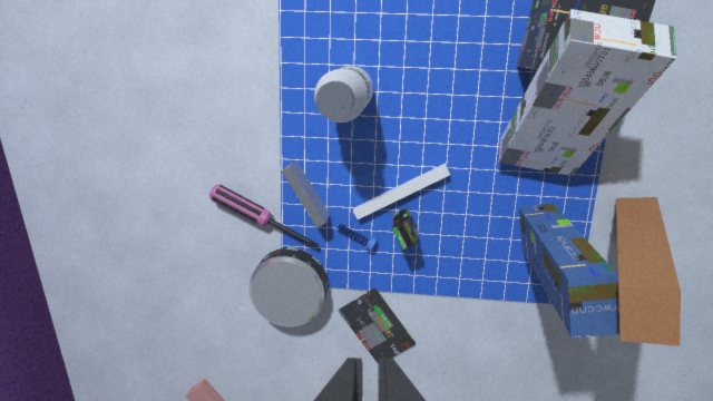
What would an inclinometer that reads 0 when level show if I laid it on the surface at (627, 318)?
19 degrees
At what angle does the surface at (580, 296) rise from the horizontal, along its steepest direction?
0 degrees
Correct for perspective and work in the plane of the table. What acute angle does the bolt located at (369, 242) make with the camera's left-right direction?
28 degrees
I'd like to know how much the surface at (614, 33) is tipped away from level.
42 degrees
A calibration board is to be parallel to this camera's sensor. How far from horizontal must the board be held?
17 degrees
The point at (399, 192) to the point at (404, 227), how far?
4.9 cm
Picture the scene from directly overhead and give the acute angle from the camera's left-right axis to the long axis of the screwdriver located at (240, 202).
28 degrees
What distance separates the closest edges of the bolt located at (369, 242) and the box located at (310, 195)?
1.3 cm
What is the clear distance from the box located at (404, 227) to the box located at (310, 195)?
7.0 cm
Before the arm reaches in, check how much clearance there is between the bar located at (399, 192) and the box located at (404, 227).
1.4 cm
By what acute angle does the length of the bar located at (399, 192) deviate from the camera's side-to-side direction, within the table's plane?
28 degrees
